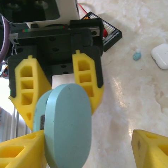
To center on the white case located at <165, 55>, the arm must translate right.
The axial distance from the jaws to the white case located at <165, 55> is 0.23 m.
